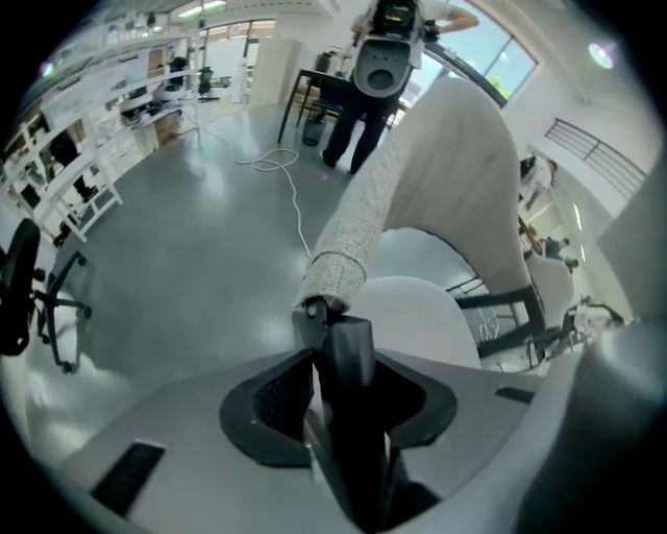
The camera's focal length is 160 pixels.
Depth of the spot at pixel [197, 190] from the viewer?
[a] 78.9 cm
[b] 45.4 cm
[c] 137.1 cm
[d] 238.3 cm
a
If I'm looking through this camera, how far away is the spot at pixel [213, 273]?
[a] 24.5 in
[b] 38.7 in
a
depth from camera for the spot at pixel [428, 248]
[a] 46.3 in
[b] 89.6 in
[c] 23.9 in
a
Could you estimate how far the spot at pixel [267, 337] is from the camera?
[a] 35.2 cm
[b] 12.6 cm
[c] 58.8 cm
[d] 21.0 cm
c
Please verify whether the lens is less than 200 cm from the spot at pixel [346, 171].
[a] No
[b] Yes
b
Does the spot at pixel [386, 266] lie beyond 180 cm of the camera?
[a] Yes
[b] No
b
